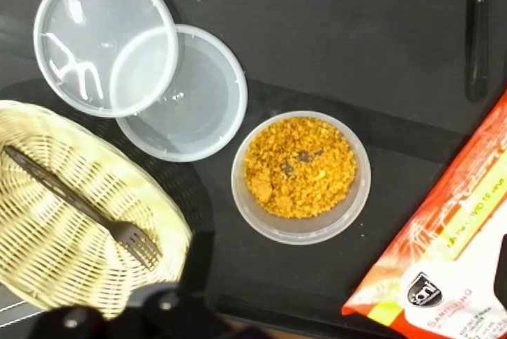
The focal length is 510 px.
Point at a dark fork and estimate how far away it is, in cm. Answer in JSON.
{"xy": [69, 196], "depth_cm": 47.4}
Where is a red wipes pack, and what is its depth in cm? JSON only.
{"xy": [480, 223], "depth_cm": 43.2}
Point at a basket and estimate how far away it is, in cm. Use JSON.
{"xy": [27, 231], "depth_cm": 48.3}
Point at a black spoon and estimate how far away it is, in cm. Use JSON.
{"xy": [477, 20], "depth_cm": 42.4}
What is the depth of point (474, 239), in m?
0.437
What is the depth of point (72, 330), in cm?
10.0
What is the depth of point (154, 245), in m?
0.494
